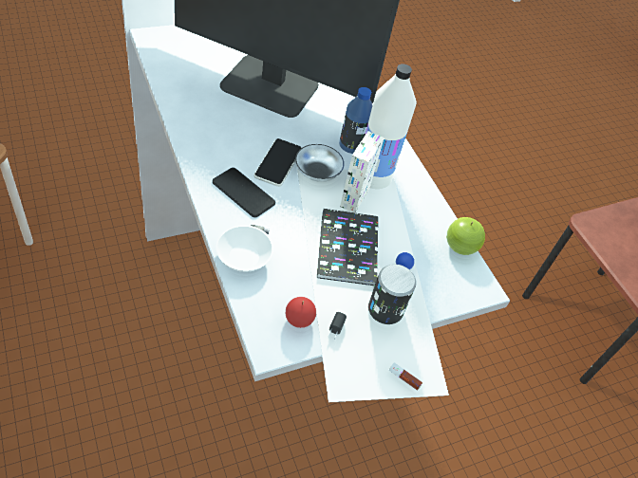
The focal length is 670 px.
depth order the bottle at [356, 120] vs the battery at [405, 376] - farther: the bottle
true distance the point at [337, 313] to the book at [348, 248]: 18 centimetres
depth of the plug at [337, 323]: 129 centimetres
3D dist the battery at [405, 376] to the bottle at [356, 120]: 61 centimetres
